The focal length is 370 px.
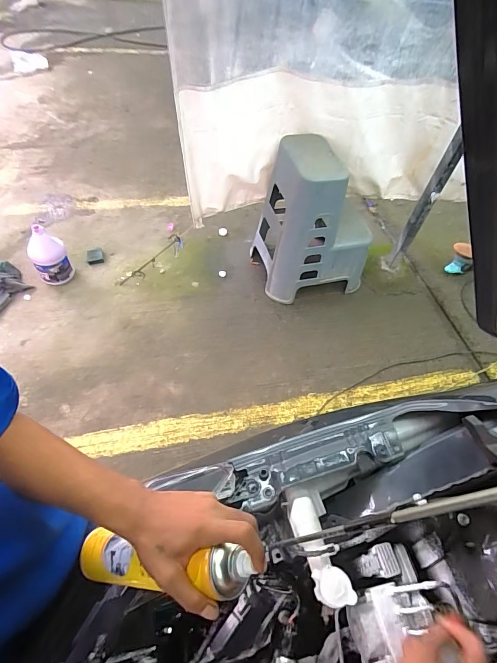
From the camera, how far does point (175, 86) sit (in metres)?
1.363

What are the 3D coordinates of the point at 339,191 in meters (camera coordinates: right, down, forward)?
(0.370, -0.568, 1.516)

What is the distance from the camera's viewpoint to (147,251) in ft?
7.307

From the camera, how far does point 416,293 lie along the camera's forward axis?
213.8 centimetres

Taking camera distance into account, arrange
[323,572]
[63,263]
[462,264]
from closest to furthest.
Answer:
1. [323,572]
2. [63,263]
3. [462,264]

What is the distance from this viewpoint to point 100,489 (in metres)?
0.401

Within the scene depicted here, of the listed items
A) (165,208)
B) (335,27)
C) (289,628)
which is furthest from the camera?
(165,208)

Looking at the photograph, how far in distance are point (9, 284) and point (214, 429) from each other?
1.327 meters

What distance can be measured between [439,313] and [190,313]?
1364 mm

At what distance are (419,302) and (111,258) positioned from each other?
1.751 meters

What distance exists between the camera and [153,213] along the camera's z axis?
2.412 m

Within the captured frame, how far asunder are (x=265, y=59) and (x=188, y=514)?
163.5 cm

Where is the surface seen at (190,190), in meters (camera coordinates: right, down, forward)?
(-0.287, -0.694, 1.828)

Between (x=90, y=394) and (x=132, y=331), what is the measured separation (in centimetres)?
36.6

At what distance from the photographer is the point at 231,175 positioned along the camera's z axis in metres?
1.746

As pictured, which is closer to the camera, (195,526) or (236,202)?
(195,526)

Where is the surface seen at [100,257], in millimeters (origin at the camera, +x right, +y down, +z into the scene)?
(-835, -418, 2096)

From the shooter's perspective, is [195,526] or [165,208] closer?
[195,526]

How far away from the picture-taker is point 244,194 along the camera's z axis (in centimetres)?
186.1

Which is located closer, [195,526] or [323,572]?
[195,526]

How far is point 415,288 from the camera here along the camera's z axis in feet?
7.072

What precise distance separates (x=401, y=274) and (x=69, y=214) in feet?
6.882

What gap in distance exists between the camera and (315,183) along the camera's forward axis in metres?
1.514
